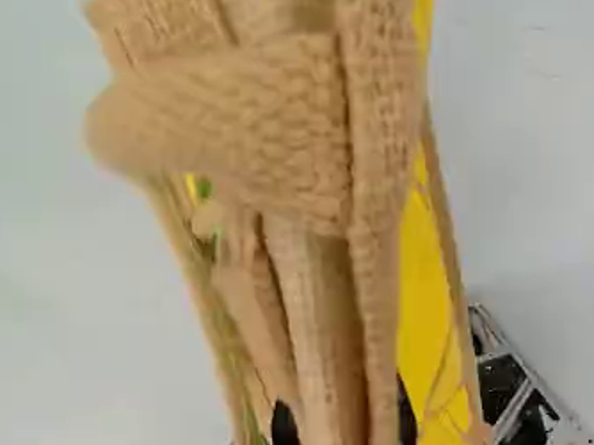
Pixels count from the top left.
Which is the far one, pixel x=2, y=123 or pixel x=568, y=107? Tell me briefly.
It would be pixel x=2, y=123.
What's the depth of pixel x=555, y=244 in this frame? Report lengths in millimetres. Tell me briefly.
923 mm from the camera.
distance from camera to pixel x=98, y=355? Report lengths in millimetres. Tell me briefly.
Estimated at 1095 mm.
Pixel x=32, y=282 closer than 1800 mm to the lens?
yes
